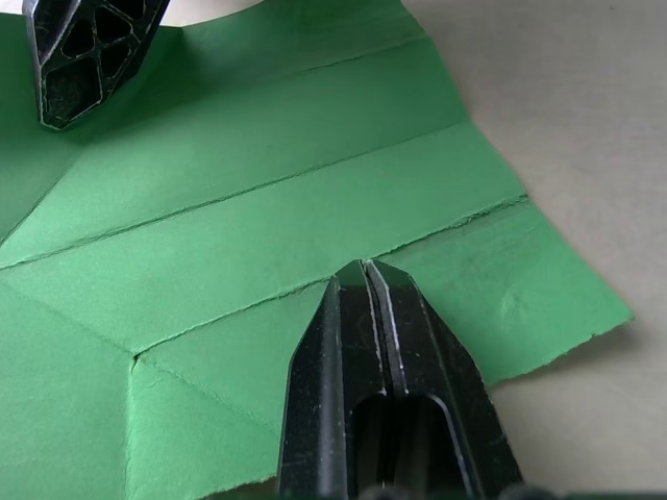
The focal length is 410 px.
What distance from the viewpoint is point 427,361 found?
62 mm

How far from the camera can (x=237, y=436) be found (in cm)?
8.1

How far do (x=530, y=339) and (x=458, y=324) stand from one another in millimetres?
18

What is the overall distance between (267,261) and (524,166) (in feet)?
0.263

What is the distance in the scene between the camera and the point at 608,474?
84 millimetres

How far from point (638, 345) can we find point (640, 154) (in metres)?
0.062

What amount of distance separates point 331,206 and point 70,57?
88mm

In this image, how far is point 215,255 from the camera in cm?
10.6

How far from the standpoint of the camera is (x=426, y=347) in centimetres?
6.5

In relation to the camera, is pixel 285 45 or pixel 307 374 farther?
pixel 285 45

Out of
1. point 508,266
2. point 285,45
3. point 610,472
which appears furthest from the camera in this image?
point 285,45

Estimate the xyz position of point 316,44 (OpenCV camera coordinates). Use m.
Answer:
(-0.006, -0.075, 0.149)

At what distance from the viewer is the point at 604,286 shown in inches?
3.95

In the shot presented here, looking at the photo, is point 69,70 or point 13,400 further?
point 69,70

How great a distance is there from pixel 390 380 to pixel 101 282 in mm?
80

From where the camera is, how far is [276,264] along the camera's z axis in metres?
0.104

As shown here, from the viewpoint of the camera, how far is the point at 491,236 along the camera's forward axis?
110 mm

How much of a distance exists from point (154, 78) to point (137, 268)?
0.074 meters

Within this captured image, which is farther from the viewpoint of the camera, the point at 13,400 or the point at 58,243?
the point at 58,243

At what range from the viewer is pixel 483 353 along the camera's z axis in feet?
0.307

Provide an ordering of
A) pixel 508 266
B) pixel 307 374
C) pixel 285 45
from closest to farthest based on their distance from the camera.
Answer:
pixel 307 374
pixel 508 266
pixel 285 45

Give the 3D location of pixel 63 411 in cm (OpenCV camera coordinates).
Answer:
(-5.8, 3.5, 8.6)

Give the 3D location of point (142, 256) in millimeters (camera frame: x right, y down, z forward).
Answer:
(-50, 2, 106)
